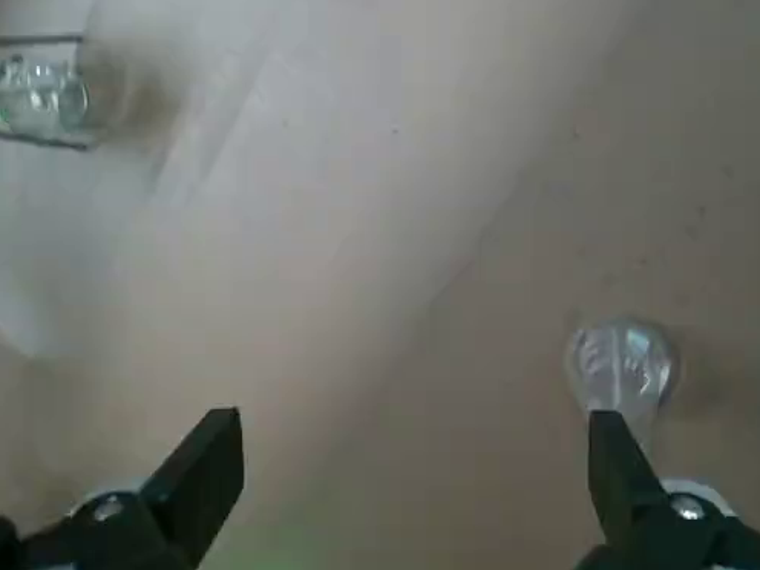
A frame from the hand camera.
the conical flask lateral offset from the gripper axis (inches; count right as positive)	6.1
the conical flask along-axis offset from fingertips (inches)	13.4
